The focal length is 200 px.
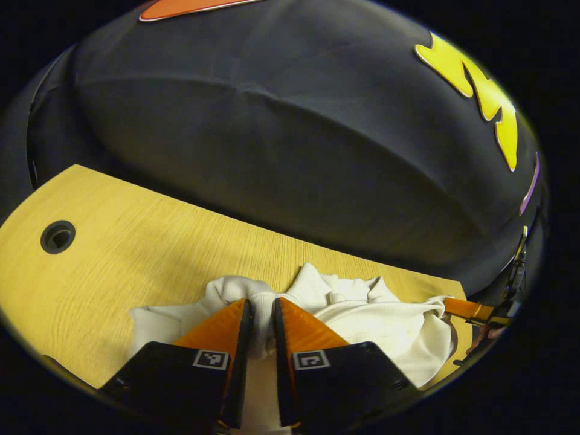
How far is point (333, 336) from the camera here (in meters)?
0.082

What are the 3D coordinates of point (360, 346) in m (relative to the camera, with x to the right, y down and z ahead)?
(0.033, 0.063, 0.062)

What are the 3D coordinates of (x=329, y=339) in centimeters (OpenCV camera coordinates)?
(2.2, 7.0, 7.8)

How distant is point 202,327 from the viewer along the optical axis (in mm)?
84

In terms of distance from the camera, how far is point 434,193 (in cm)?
28.8

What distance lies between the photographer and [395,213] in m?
0.324

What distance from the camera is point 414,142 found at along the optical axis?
248 mm

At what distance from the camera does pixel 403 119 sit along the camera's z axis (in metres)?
0.233

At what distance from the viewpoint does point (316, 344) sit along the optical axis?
0.246ft

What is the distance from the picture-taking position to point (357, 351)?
2.26 inches

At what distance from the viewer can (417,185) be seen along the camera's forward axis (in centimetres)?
28.4
